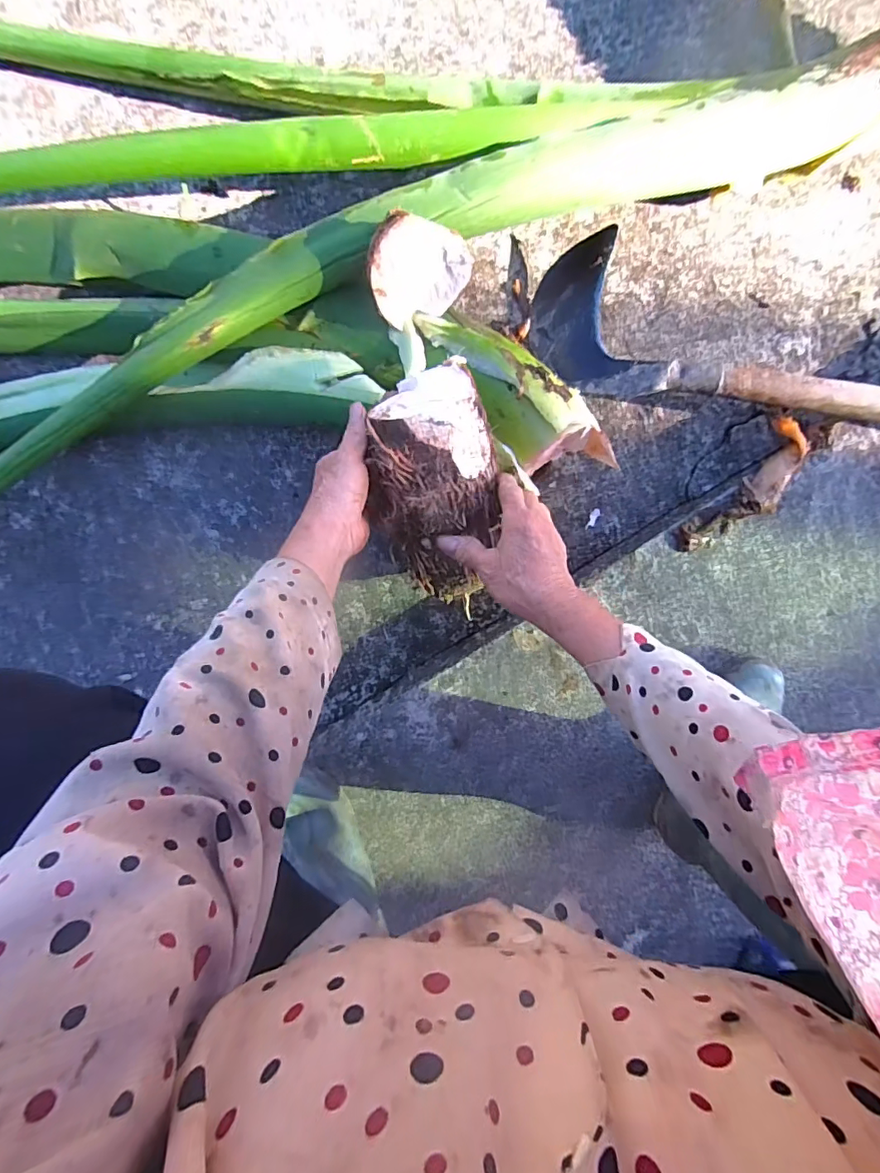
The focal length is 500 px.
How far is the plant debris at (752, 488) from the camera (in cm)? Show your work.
Endpoints: (792, 416), (678, 552)
Physical span ≈ 17.7 cm
Apparent span = √((792 - 678)² + (552 - 416)²) = 177 px
Depth = focal length · physical span / apparent span = 500 · 17.7 / 177 = 50.0 cm
